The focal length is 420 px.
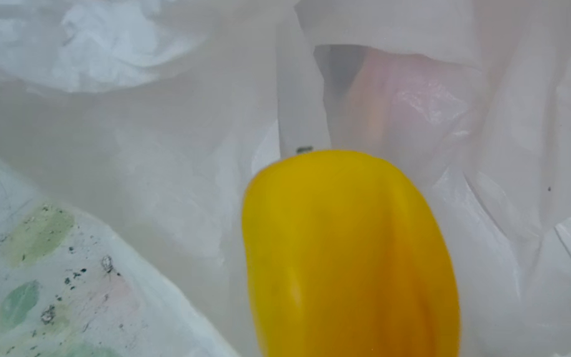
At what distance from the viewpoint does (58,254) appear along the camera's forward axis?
0.802 feet

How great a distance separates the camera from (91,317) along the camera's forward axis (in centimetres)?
23.3

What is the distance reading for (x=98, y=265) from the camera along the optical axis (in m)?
0.245

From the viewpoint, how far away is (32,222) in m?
0.250
